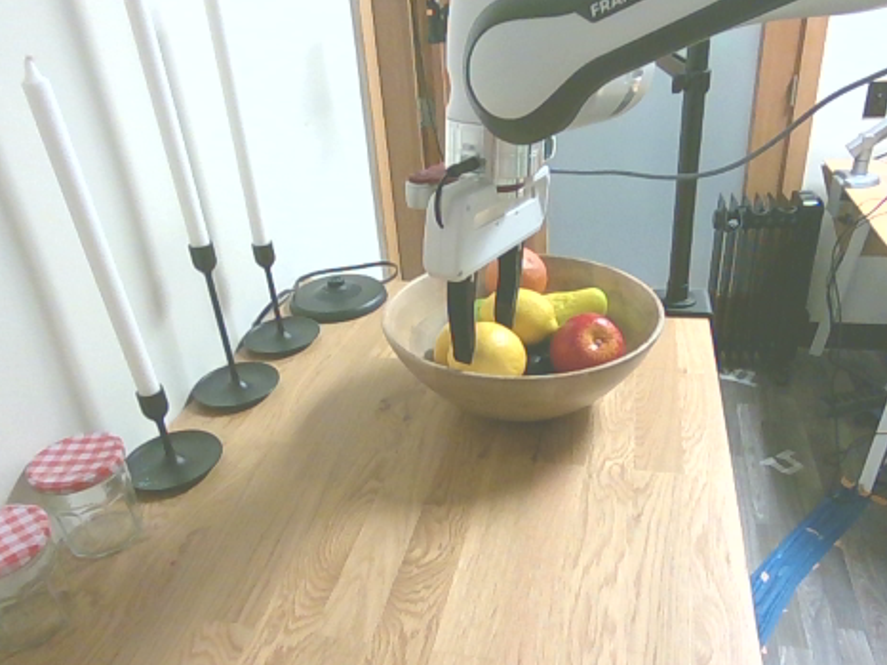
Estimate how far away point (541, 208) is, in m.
0.78
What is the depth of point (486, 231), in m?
0.67
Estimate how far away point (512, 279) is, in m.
0.77
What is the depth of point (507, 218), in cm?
70.7
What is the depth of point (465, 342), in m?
0.72
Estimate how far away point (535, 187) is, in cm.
75.8
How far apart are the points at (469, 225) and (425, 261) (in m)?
0.05
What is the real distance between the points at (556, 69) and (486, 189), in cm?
16.7
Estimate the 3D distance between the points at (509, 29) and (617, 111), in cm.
13.1
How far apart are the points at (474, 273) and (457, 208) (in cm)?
8.1
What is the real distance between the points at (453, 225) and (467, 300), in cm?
8.8
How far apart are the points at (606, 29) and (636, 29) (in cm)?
1.9
